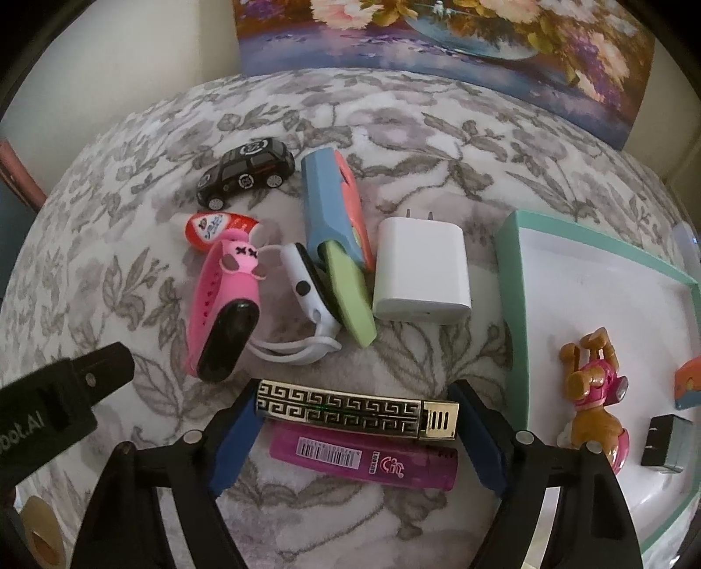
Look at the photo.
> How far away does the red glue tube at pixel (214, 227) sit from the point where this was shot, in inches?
5.1in from the camera.
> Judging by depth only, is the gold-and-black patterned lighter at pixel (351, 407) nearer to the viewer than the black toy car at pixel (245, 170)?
Yes
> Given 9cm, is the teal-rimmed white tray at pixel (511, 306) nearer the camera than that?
No
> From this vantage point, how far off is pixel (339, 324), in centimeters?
The depth is 10.7cm.
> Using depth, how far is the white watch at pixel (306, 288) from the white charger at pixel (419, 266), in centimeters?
Approximately 4.7cm.
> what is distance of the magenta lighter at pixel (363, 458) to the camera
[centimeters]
Somewhere near 9.7cm.
